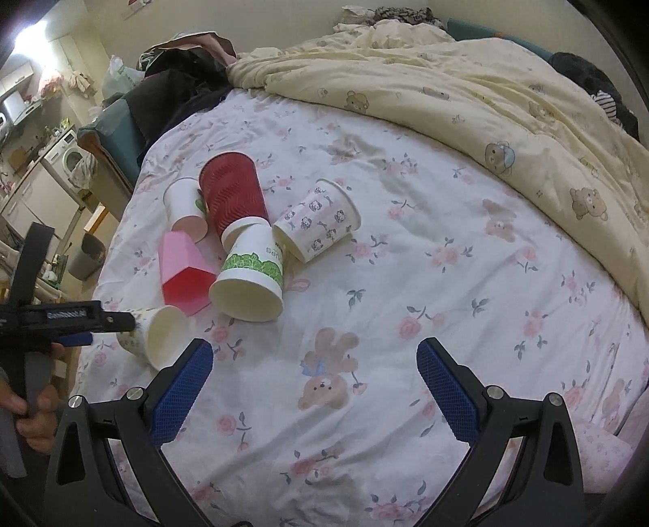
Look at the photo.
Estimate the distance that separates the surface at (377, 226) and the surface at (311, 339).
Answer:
0.153 m
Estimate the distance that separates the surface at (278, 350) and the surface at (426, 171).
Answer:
0.297 m
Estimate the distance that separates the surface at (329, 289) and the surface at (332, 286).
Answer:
0.004 m
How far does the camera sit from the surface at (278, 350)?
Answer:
0.229 m
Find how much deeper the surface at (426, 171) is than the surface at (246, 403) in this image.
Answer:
0.101 m
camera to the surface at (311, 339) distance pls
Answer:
0.228 m
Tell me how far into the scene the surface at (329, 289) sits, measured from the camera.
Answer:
0.253 m
